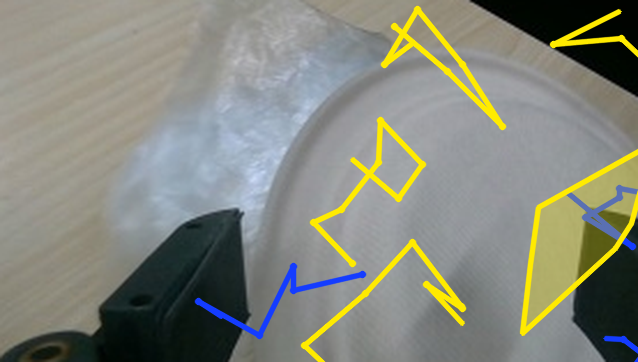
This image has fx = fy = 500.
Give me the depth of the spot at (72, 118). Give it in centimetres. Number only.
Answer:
21.8
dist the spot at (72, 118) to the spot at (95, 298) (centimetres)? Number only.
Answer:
8.4
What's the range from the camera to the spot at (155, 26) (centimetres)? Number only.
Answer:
25.8
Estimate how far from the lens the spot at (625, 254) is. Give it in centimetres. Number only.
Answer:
7.2
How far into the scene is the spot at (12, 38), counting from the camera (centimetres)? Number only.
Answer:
24.4
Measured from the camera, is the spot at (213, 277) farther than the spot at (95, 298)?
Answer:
no
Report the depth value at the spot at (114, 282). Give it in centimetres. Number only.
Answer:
17.4
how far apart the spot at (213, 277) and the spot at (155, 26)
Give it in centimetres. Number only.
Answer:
20.9
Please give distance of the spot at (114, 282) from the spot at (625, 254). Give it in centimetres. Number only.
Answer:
15.6
